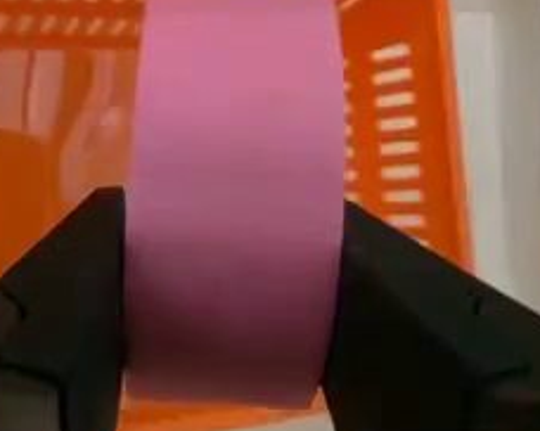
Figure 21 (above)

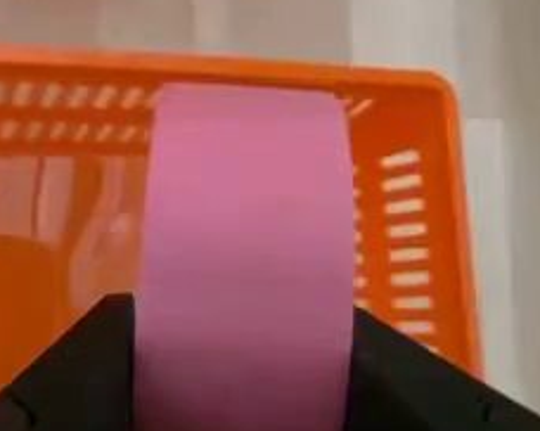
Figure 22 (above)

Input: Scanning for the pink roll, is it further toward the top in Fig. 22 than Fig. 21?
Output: No.
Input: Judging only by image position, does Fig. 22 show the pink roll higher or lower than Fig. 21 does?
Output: Lower.
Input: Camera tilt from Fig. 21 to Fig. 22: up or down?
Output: Up.
